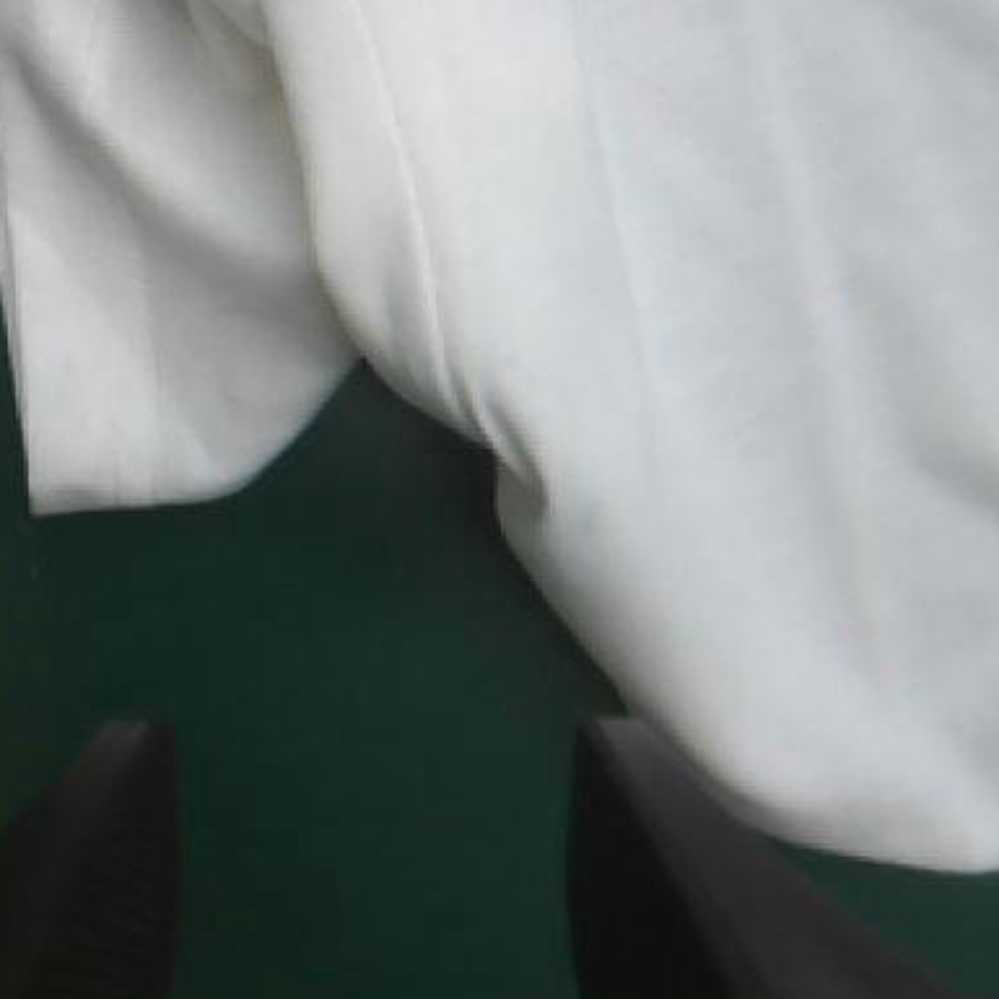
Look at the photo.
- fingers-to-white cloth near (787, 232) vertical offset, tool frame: Up by 3.4 cm
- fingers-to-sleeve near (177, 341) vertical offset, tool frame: Up by 1.9 cm
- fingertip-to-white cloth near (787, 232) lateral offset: Right by 6.8 cm
